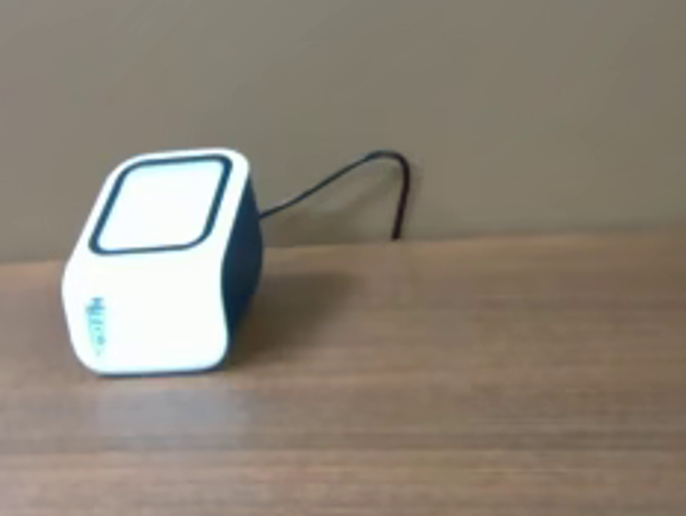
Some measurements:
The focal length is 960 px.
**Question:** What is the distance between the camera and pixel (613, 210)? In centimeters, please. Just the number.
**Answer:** 60.5

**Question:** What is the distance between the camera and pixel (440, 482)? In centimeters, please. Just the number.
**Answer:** 40.6

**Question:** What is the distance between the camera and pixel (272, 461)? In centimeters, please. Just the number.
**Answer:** 44.2

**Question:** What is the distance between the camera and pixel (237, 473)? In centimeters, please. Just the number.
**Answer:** 43.8

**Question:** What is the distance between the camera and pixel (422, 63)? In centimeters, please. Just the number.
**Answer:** 59.1

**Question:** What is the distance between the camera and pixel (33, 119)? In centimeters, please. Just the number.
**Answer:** 67.4

